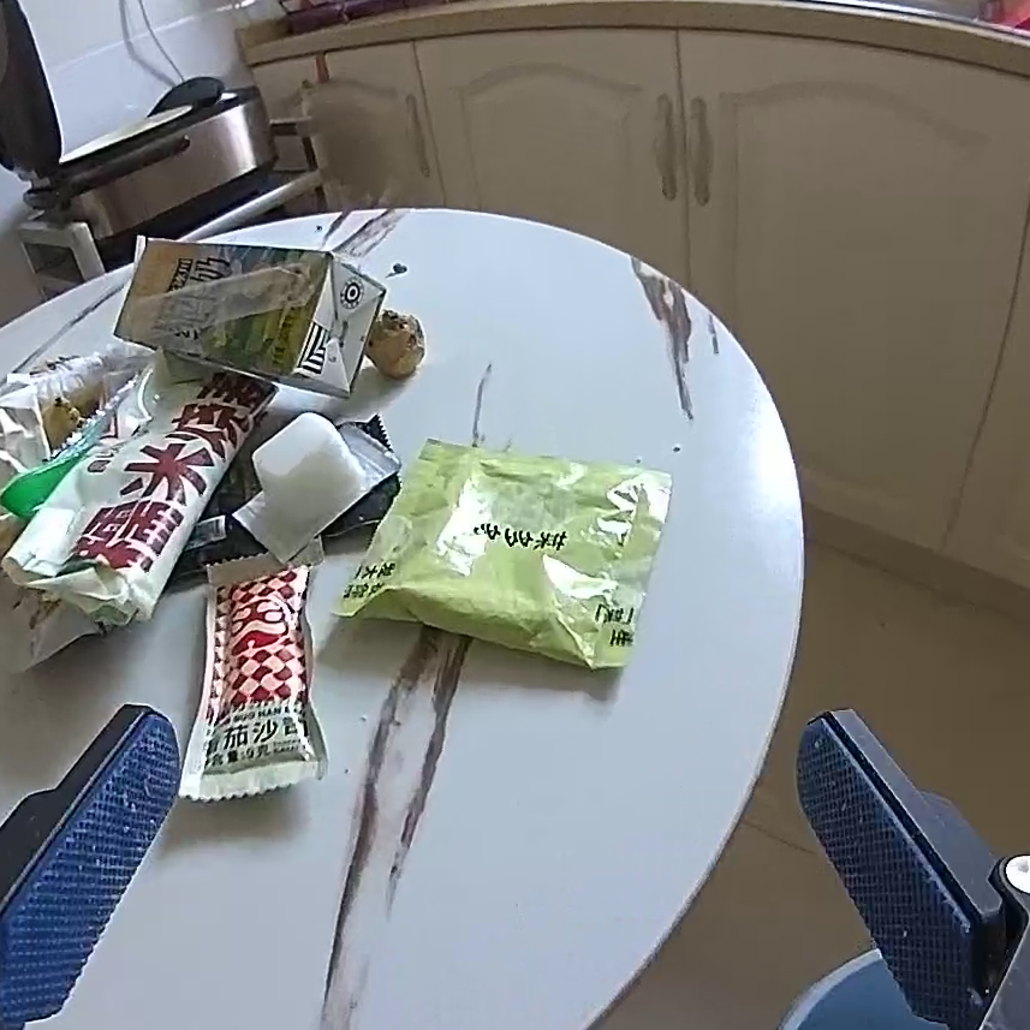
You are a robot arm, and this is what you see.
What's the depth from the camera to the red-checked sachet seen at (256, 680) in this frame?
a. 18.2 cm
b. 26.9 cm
a.
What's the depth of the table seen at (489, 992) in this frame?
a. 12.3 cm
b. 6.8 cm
a.
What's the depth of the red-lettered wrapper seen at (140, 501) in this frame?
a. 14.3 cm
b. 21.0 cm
b.
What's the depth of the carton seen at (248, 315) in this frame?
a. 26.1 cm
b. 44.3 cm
a.
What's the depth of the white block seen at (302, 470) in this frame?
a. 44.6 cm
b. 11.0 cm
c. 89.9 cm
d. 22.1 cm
d.
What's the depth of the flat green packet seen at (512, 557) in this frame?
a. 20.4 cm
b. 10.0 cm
a.
